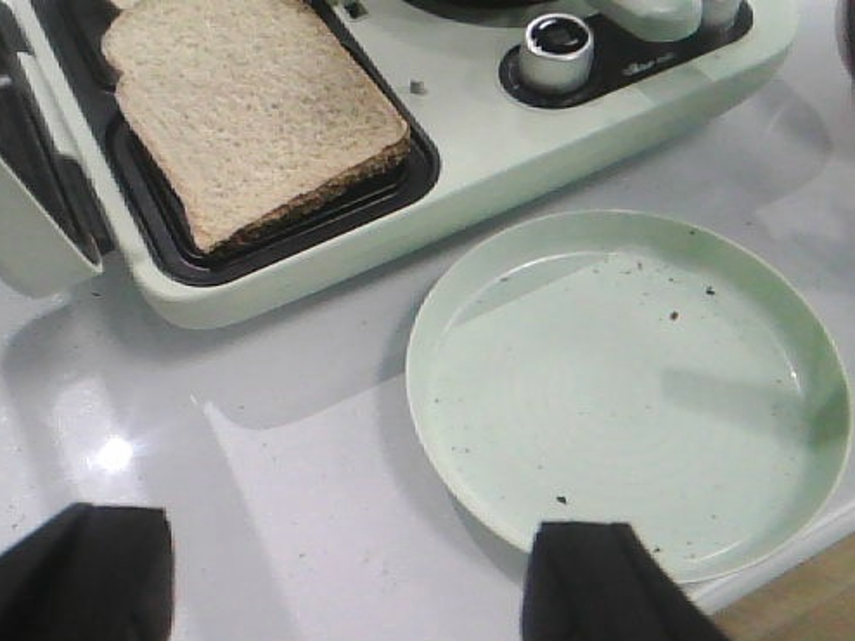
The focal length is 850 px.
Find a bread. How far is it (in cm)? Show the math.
Location: (241, 94)
Edge pixels: (147, 150), (339, 42)
Span in the image = √((339 - 147)² + (150 - 42)²) = 220 px
Physical span ≈ 10.7 cm
Depth = focal length × physical span / span in the image = 850 × 10.7 / 220 = 41.3 cm
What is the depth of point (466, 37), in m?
0.42
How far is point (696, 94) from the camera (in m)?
0.41
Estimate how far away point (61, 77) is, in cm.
41.2
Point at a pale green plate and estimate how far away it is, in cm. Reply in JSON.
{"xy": [615, 364], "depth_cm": 38.7}
